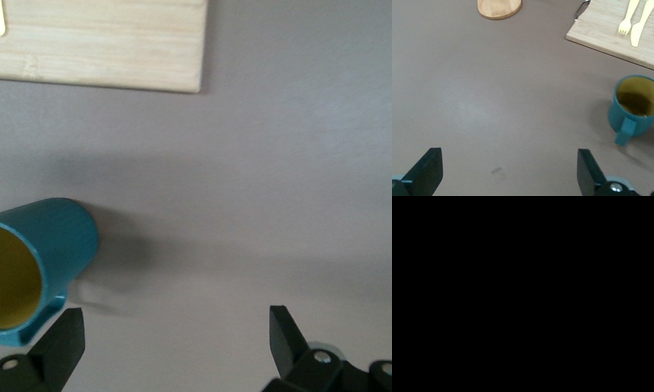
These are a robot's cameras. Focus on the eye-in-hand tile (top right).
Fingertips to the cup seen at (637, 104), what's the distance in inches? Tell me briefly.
Something like 14.5 inches.
